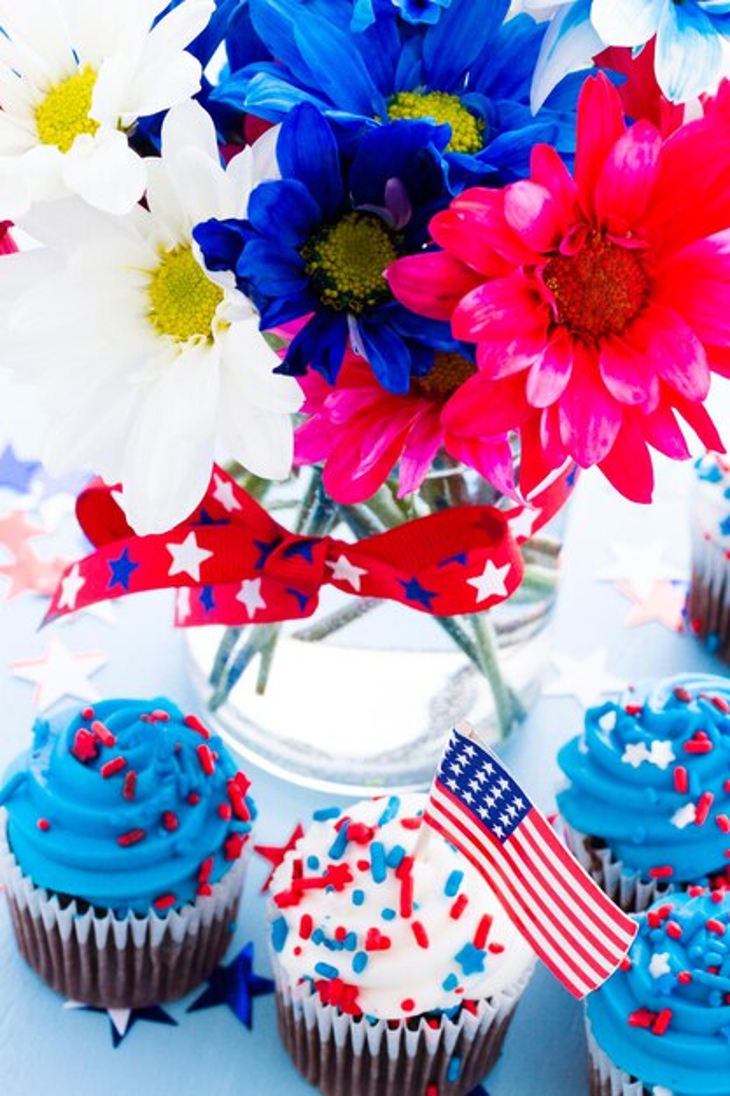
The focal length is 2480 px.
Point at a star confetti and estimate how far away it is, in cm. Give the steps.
Location: (126, 1018)
Endpoints: (63, 1007), (175, 1023)
Apparent size = sqrt((175 - 63)^2 + (1023 - 1007)^2) = 113 px
Real size: about 2.1 cm
Depth = focal length * real size / apparent size = 2480 * 2.1 / 113 = 46.1 cm
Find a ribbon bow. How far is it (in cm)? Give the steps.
Location: (298, 568)
Endpoints: (62, 578), (519, 552)
Apparent size = sqrt((519 - 62)^2 + (578 - 552)^2) = 458 px
Real size: about 8.3 cm
Depth = focal length * real size / apparent size = 2480 * 8.3 / 458 = 44.9 cm
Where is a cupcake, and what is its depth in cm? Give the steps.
Location: (389, 956)
Endpoints: (350, 809), (431, 1093)
Apparent size = sqrt((431 - 350)^2 + (1093 - 809)^2) = 295 px
Real size: about 5.3 cm
Depth = focal length * real size / apparent size = 2480 * 5.3 / 295 = 44.6 cm
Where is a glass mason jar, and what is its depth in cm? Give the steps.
Location: (377, 659)
Endpoints: (216, 725), (555, 578)
Apparent size = sqrt((555 - 216)^2 + (725 - 578)^2) = 369 px
Real size: about 7.2 cm
Depth = focal length * real size / apparent size = 2480 * 7.2 / 369 = 48.4 cm
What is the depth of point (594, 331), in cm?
36.6
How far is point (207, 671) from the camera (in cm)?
50.0
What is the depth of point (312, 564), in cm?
44.6
